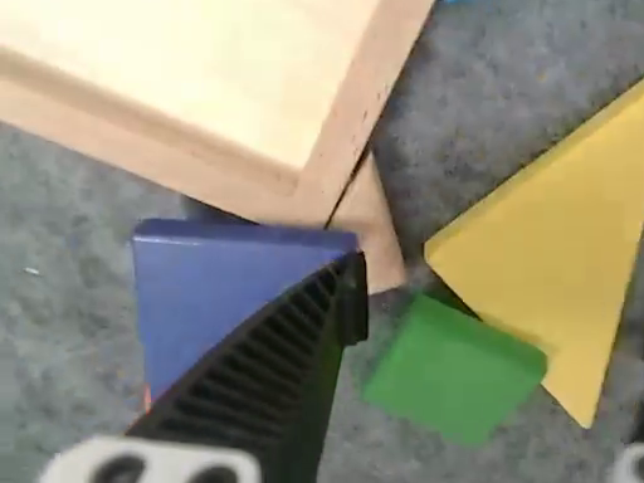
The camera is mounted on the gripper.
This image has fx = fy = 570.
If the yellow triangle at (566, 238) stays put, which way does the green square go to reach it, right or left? Right.
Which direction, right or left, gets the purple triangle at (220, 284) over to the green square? Right.
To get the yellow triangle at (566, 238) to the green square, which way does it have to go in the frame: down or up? Down.
